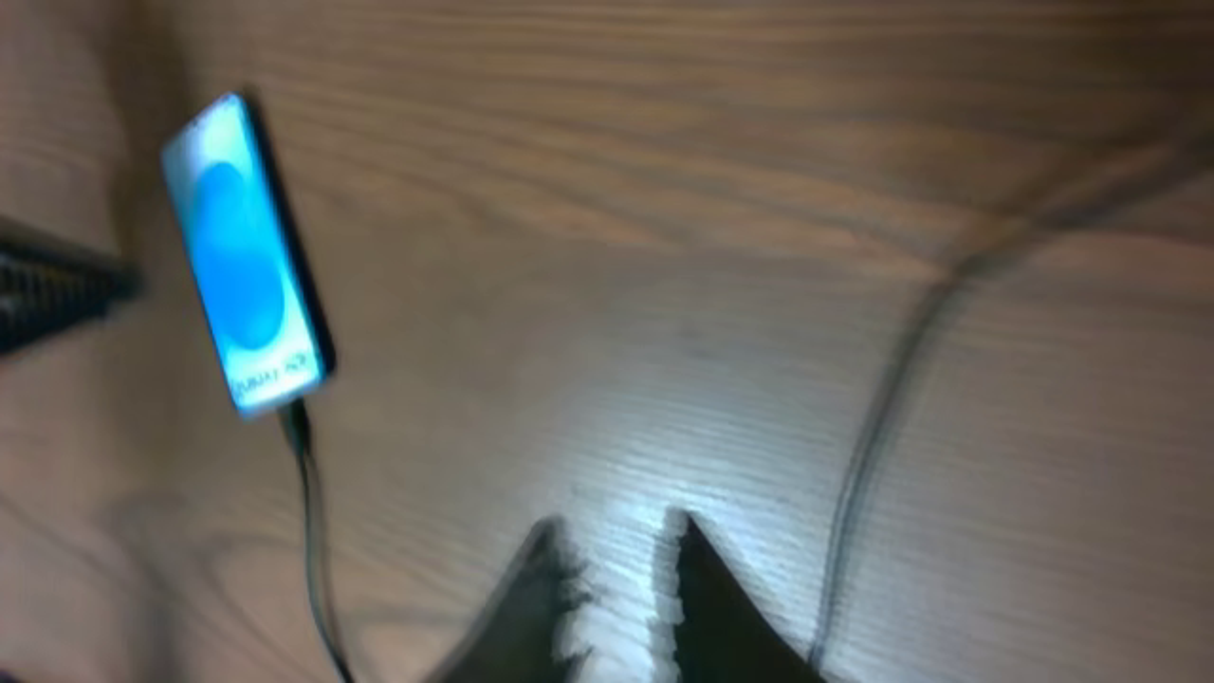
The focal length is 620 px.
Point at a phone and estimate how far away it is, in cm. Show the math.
Location: (224, 190)
Edge pixels: (199, 117), (290, 398)
Apparent span = √((290 − 199)² + (398 − 117)²) = 295 px
Physical span ≈ 15.9 cm
Depth = focal length × physical span ÷ apparent span = 620 × 15.9 ÷ 295 = 33.4 cm
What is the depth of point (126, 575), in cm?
40.0
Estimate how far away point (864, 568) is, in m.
0.220
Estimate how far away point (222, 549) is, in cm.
35.9
